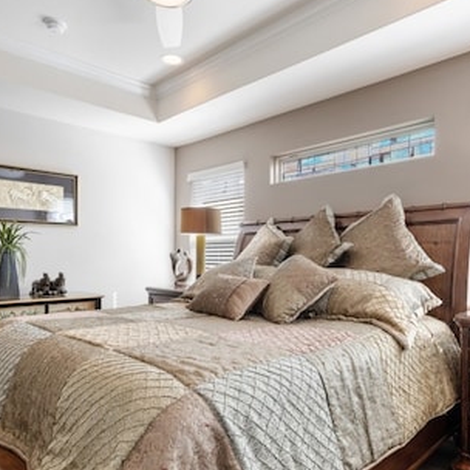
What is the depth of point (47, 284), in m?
3.807
